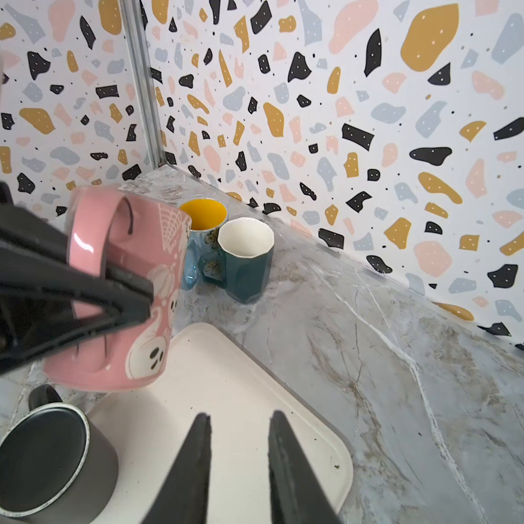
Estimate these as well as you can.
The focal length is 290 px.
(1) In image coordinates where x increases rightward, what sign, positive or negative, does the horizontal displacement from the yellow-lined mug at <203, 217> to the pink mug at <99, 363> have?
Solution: negative
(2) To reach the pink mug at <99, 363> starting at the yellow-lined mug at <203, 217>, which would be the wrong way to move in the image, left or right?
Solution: right
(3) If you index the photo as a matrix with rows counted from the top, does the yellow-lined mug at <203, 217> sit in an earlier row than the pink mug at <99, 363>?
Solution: yes
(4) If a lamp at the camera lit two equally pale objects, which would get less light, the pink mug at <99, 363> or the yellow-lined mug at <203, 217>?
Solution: the yellow-lined mug
